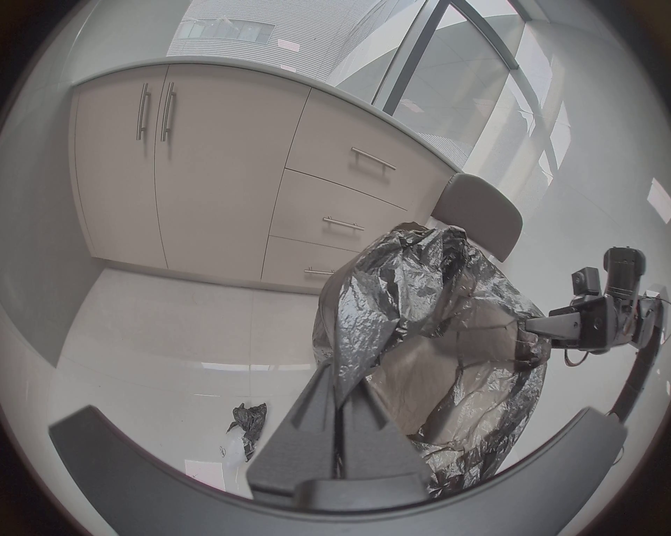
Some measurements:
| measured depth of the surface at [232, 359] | 20.7 in |
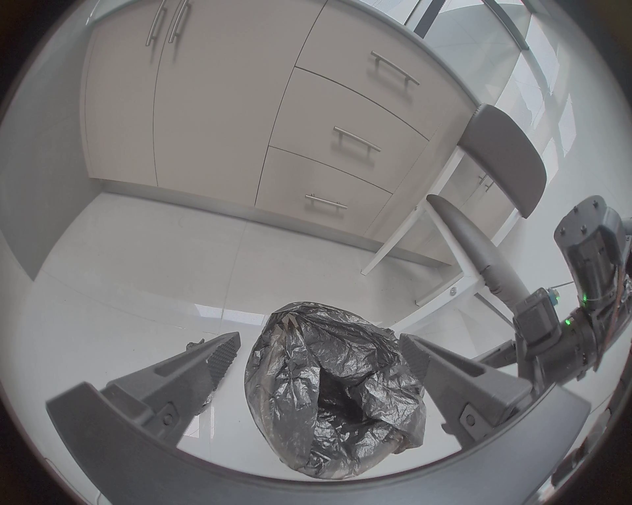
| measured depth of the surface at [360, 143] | 17.2 in |
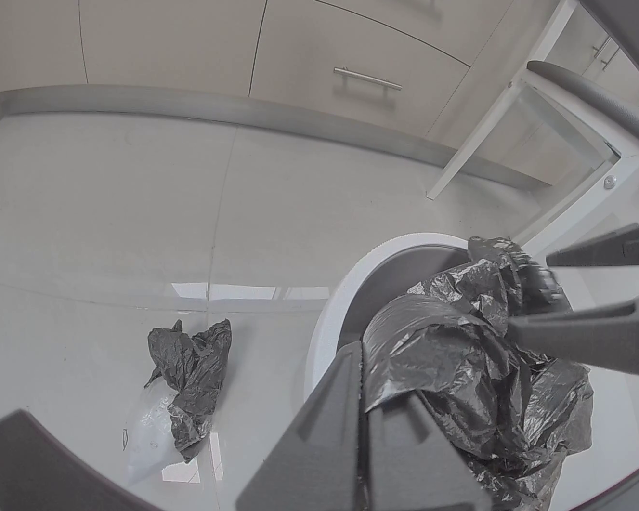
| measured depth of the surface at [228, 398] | 12.0 in |
